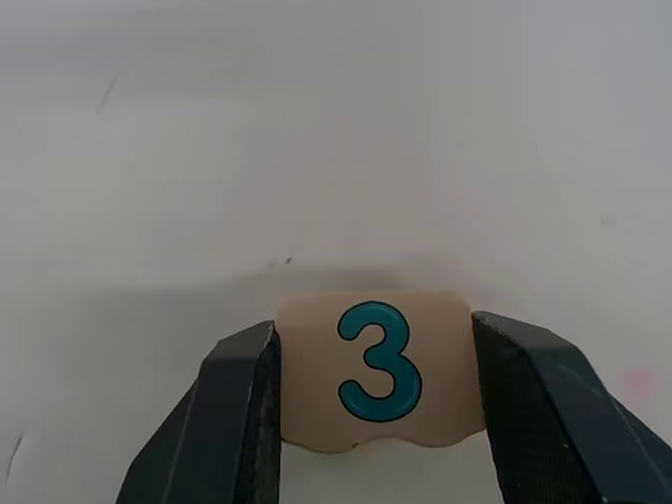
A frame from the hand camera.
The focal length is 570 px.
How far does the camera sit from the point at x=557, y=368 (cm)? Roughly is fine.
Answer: About 7 cm
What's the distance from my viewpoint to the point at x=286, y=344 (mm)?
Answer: About 97 mm
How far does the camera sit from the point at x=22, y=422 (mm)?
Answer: About 103 mm
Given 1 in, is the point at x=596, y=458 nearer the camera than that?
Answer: No
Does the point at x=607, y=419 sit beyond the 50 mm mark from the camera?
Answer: Yes
